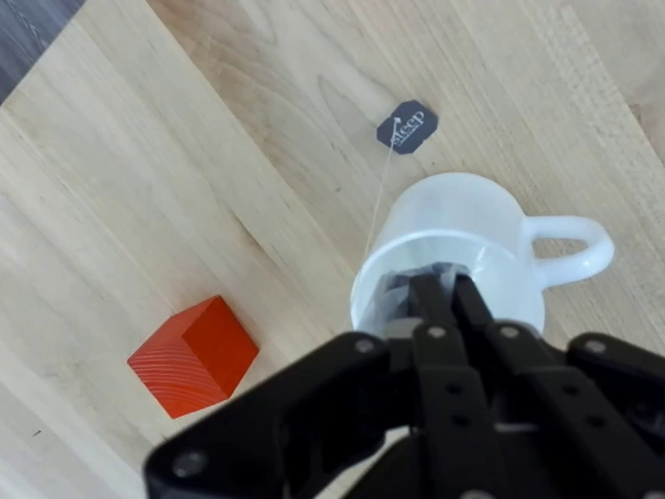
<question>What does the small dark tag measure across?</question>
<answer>2.7 cm.</answer>
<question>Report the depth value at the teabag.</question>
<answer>20.0 cm.</answer>
